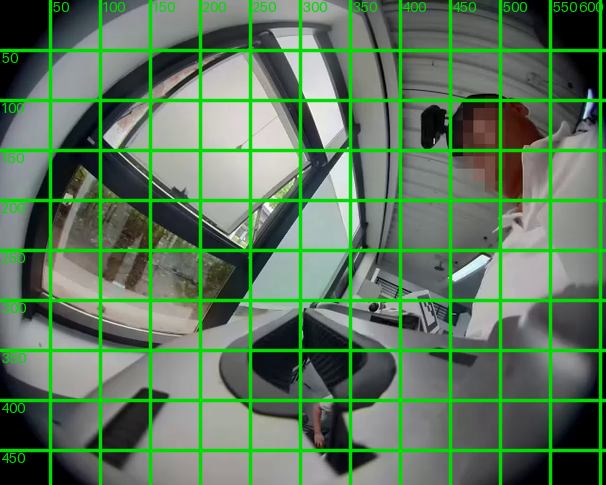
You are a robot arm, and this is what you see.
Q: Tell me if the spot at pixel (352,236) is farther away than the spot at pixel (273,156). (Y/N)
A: Y
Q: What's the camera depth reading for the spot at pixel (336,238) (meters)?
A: about 1.81 meters
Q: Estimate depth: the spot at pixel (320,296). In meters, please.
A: about 2.12 meters
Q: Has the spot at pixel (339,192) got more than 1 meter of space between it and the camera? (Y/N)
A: Y
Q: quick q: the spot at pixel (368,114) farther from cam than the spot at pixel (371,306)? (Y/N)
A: Y
